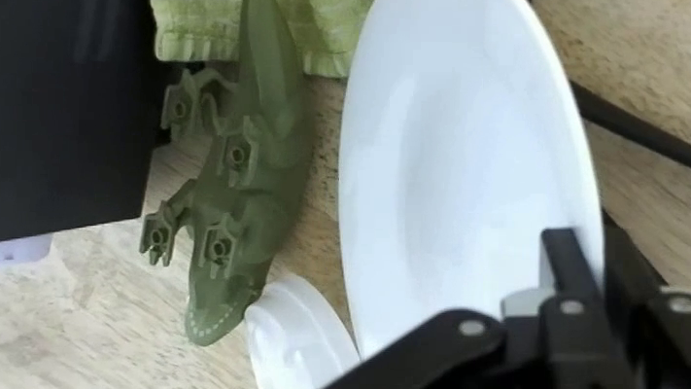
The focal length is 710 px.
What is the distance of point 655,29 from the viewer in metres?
0.27

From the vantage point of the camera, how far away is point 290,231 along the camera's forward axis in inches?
14.20

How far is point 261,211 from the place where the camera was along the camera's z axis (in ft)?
1.05

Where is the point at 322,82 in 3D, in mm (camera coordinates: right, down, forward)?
(-10, -51, 329)

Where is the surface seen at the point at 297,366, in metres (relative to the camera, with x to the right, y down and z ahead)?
(-0.022, 0.082, 0.347)

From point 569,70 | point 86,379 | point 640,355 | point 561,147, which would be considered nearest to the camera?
point 640,355

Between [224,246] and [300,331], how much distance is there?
0.06m

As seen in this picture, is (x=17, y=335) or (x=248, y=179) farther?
(x=17, y=335)

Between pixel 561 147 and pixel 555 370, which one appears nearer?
pixel 555 370

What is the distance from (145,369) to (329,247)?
0.436ft

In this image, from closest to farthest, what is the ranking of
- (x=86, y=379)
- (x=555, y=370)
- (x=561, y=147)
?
(x=555, y=370) < (x=561, y=147) < (x=86, y=379)

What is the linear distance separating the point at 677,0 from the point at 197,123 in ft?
0.67

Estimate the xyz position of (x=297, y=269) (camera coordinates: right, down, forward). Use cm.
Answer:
(-2.3, 3.8, 36.4)

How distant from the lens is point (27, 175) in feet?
0.90

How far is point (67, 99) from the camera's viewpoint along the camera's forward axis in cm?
27.9

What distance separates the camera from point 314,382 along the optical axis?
1.130 ft

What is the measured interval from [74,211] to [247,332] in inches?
4.13

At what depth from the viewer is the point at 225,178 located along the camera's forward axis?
312mm

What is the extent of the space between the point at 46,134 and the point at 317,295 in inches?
5.55

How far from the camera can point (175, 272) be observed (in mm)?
385

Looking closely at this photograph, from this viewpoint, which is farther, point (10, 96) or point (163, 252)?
point (163, 252)

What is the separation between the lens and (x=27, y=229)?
28.3cm
